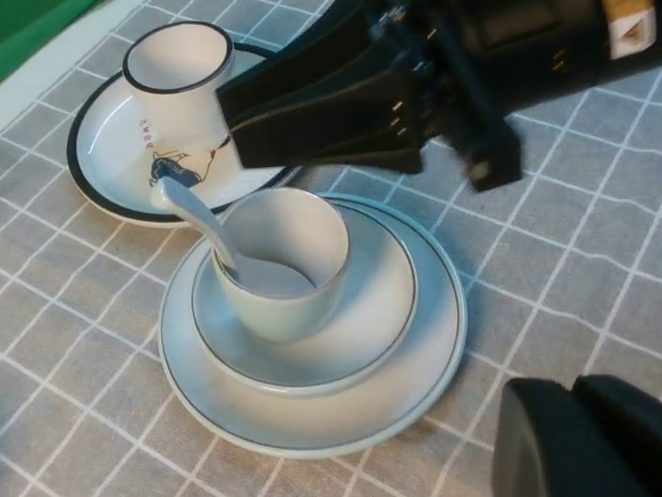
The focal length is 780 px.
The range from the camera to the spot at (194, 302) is 17 inches.
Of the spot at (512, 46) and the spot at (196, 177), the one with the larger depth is the spot at (196, 177).
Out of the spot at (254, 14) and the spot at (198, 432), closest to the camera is the spot at (198, 432).
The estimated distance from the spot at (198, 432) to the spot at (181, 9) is 17 inches.
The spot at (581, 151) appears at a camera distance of 22 inches.
